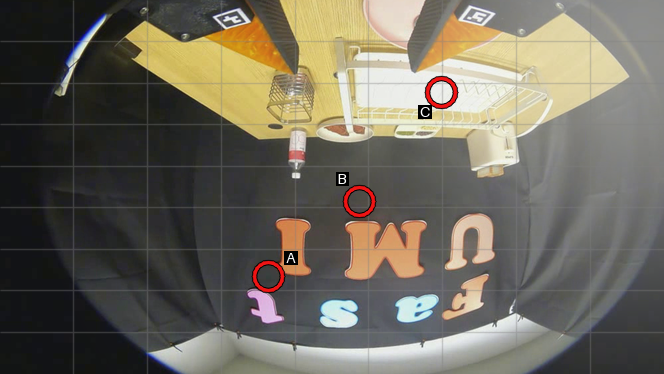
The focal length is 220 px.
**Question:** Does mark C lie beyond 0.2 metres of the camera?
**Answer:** Yes.

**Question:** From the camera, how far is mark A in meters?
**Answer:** Roughly 0.904 metres.

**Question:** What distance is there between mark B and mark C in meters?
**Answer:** Roughly 0.579 metres.

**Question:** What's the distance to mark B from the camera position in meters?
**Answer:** Roughly 0.871 metres.

